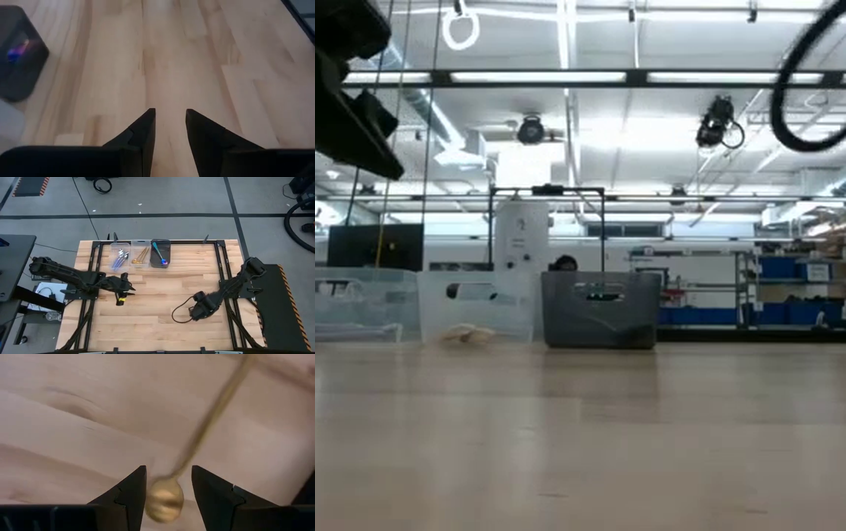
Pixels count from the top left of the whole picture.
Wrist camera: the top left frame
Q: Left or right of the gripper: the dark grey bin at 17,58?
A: left
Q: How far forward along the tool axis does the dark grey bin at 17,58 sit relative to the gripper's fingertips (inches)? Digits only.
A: 5.4
